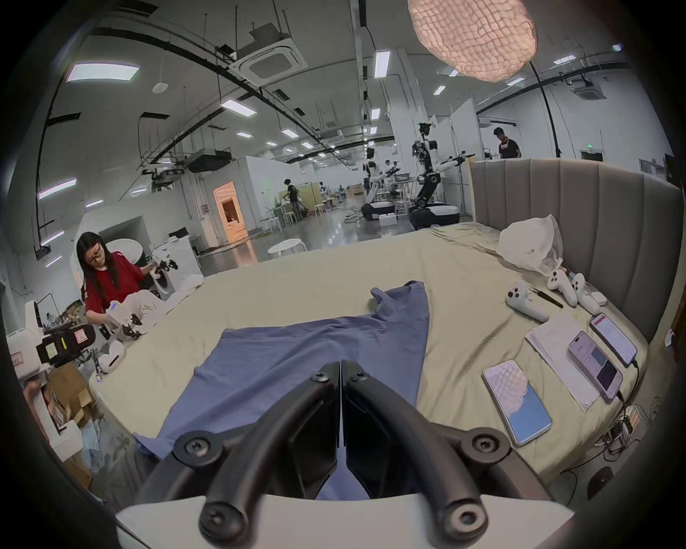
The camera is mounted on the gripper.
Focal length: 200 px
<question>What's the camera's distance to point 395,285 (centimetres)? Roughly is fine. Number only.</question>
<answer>61</answer>
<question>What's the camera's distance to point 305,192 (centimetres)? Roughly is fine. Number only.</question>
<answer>682</answer>
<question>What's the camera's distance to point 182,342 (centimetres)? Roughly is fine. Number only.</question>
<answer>55</answer>
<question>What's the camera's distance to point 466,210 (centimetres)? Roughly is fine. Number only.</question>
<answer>299</answer>
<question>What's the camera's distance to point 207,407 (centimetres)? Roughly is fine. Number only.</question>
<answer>30</answer>
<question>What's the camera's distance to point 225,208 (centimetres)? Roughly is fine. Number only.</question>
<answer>681</answer>
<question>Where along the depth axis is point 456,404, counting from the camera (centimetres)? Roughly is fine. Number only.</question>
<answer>24</answer>
